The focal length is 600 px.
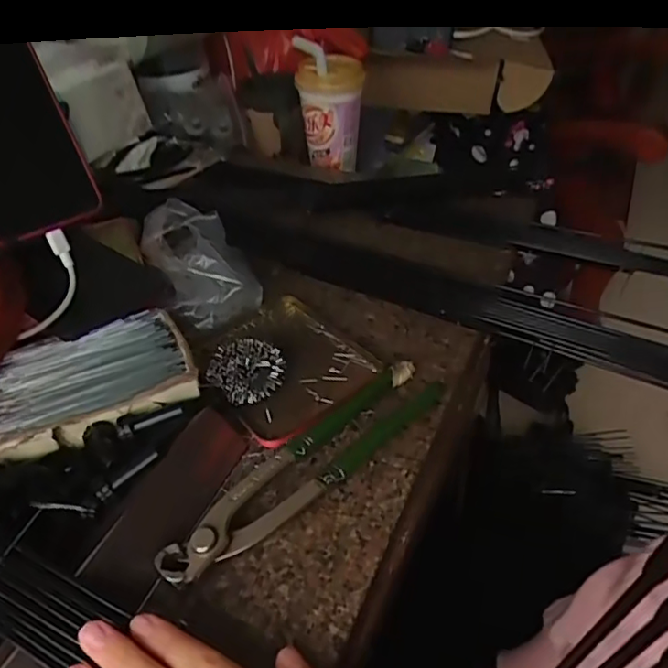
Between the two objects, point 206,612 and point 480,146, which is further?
point 480,146

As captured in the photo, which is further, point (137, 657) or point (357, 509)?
point (357, 509)

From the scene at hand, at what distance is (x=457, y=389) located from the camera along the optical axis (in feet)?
1.35

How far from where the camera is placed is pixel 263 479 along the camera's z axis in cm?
33.7

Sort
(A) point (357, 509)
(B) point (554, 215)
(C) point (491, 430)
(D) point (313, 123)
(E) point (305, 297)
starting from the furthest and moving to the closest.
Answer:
(C) point (491, 430) > (B) point (554, 215) > (D) point (313, 123) > (E) point (305, 297) > (A) point (357, 509)

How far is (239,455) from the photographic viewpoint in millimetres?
367

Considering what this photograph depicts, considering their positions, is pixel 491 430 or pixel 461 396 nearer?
pixel 461 396

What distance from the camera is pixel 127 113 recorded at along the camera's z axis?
657 mm

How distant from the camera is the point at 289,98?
744 mm

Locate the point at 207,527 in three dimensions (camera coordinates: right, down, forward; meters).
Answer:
(-0.066, 0.100, 0.310)

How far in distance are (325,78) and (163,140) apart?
0.21 metres

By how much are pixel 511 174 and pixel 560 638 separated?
3.708 ft

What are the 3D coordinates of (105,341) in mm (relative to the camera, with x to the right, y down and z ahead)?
(-153, 5, 402)

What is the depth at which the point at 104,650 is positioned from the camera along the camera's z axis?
248mm

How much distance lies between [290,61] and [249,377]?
0.55 metres

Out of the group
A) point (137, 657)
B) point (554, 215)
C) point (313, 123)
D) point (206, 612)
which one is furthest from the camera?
point (554, 215)

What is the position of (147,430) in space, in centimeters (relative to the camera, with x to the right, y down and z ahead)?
(-11.0, 5.7, 35.5)

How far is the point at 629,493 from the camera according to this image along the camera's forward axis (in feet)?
3.62

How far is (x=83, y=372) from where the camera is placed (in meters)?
0.38

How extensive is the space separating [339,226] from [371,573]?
34.5cm

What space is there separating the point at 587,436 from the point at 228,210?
3.104 ft

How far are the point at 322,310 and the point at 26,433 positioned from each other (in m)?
0.22

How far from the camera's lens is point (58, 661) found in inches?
9.92
